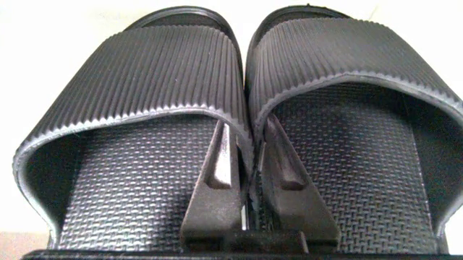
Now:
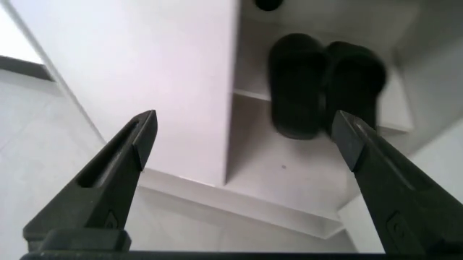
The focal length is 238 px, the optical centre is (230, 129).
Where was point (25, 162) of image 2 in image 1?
out of view
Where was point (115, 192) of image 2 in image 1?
on the gripper
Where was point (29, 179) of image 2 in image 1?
out of view
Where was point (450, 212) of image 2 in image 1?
on the gripper
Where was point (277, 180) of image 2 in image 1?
out of view
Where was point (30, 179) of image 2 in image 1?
out of view
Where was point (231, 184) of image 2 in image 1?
out of view
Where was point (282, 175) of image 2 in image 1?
out of view
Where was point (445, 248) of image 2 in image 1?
on the gripper
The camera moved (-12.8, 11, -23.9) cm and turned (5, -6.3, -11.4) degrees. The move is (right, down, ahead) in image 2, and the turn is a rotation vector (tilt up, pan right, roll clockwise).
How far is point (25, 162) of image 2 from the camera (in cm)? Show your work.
In image 1: out of view, so can't triangulate
Depth ≈ 67.7 cm
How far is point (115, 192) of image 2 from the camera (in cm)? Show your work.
In image 1: it moves with the camera, so can't triangulate
Depth ≈ 8.1 cm
